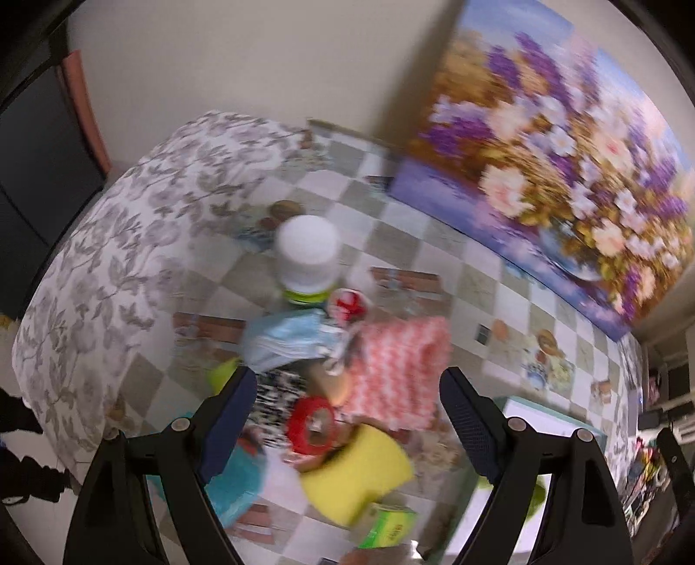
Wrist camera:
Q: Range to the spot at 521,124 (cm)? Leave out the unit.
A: 22.7
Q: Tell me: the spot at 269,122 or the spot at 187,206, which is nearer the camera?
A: spot at 187,206
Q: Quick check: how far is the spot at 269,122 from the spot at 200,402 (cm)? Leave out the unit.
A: 49.6
